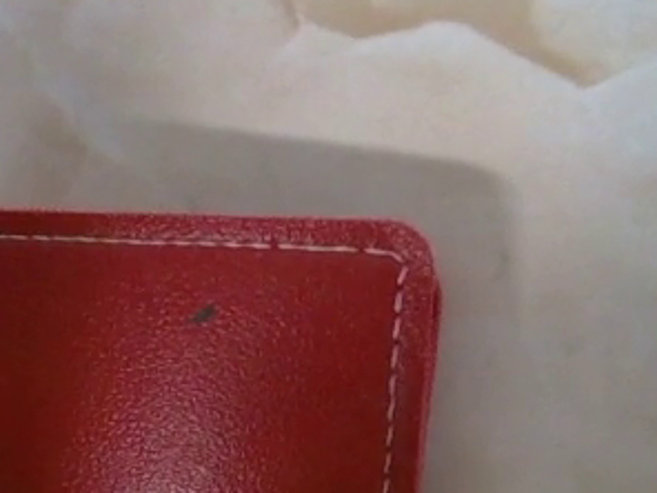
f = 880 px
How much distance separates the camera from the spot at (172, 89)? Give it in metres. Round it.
Looks like 0.12 m.
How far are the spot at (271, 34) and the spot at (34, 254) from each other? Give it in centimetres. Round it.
Best guess: 4 cm.
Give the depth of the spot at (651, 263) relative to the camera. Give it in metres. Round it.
Close to 0.10 m.
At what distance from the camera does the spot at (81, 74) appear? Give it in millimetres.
The depth is 119 mm.
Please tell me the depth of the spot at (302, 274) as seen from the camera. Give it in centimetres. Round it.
I'd estimate 9 cm.
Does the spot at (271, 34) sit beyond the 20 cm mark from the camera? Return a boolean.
False
